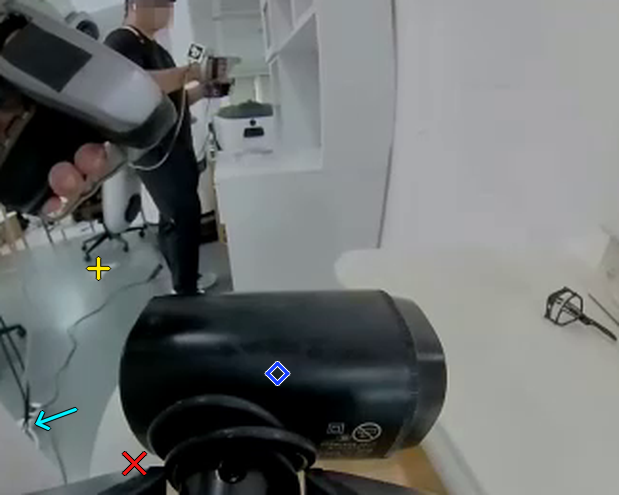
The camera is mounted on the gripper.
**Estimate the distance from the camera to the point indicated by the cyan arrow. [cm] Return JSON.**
{"estimate_cm": 76}

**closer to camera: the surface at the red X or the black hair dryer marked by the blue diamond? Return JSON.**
{"estimate": "black hair dryer marked by the blue diamond"}

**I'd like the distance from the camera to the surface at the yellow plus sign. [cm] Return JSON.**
{"estimate_cm": 217}

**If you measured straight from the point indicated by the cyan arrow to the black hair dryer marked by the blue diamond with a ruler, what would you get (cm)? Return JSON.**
{"estimate_cm": 155}

